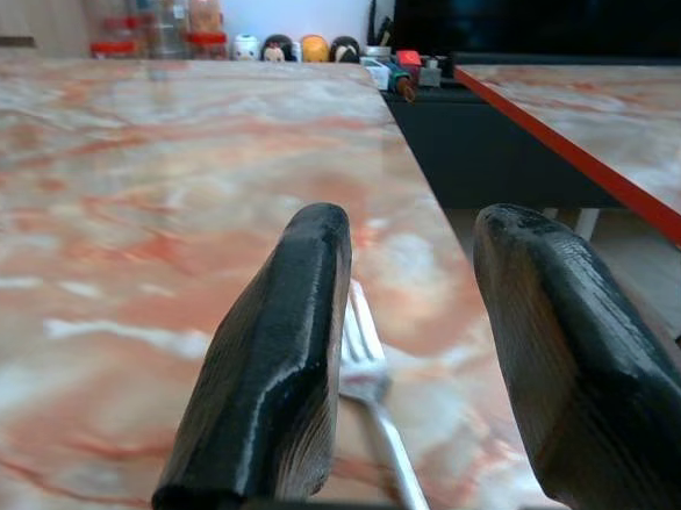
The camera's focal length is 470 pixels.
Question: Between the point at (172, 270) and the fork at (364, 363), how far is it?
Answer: I get 11.0 centimeters.

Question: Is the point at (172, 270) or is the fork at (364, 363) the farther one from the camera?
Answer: It would be the point at (172, 270).

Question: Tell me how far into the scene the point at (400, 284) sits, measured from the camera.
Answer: The camera is 22.6 centimeters from the point at (400, 284).

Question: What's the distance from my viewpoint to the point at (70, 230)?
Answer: Approximately 26.1 centimeters.

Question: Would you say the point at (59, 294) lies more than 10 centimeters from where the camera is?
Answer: Yes.

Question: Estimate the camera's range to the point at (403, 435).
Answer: It's 15.3 centimeters away.

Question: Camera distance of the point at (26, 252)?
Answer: Around 23.9 centimeters.

